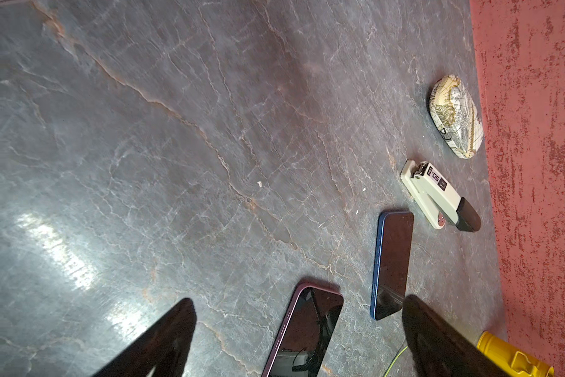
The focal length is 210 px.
Query: What lateral and vertical jog brings the TCP onto the line toward the pink-edged phone at (306, 330)?
Result: 0.8 centimeters to the right; 15.0 centimeters down
Query: Distance, please: fingertips to the blue-edged phone at (396, 223).
Result: 24.9 centimeters
Query: The pink-edged phone at (306, 330) — how far ahead of the fingertips along the approach axis?
Result: 7.9 centimeters
